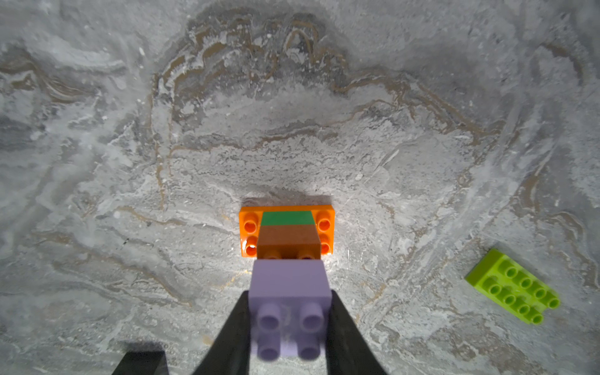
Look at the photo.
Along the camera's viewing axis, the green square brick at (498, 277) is 6.2 in out.
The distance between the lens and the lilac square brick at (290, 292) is 3.1 in.
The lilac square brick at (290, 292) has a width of 1.2 in.
